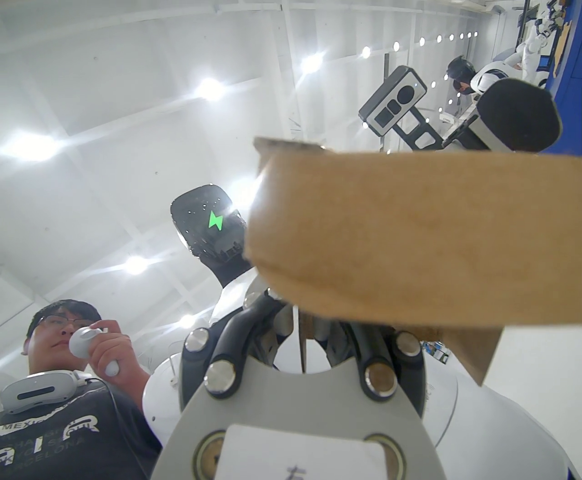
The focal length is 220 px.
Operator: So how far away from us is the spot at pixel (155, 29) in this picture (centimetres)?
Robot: 287.6
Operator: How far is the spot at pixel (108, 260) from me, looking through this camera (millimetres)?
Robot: 3644
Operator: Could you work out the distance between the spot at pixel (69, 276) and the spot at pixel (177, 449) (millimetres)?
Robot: 5224
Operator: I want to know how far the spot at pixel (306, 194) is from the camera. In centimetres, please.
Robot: 7.0
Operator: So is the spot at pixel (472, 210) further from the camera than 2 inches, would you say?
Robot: yes
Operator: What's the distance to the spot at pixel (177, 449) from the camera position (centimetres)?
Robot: 4.6
